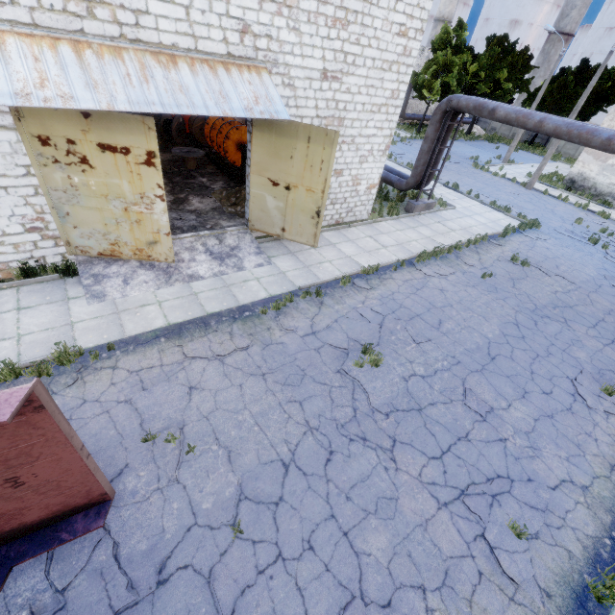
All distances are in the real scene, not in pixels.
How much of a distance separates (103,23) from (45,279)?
20.6 feet

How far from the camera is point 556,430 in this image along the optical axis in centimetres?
729

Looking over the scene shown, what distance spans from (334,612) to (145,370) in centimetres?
554

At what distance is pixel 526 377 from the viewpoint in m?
8.49

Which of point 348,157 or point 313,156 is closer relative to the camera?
point 313,156

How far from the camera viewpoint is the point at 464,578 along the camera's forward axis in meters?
4.88

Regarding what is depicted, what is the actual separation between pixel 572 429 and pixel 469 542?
4324mm

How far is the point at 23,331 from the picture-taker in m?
7.15

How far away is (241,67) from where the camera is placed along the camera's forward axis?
8195 mm

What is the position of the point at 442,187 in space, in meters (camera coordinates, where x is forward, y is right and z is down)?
(21.17, 9.30, -8.24)

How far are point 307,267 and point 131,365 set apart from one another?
632 cm

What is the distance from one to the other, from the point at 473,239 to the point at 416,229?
276cm

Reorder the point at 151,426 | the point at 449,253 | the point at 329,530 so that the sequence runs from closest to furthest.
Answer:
the point at 329,530 → the point at 151,426 → the point at 449,253

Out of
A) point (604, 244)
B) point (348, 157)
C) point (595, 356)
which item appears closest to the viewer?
point (595, 356)

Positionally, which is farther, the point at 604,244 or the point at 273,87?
the point at 604,244

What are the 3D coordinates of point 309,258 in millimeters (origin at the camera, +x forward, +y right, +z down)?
(11531, 90, -1856)

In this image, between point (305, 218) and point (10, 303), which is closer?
point (10, 303)

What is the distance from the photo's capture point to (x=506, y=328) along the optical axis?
396 inches

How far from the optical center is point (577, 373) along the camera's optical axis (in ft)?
29.3

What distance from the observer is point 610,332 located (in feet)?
35.5

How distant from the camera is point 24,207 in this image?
25.1 feet

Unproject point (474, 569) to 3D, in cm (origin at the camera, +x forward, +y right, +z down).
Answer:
(499, 270, 425)

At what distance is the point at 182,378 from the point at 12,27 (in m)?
7.57
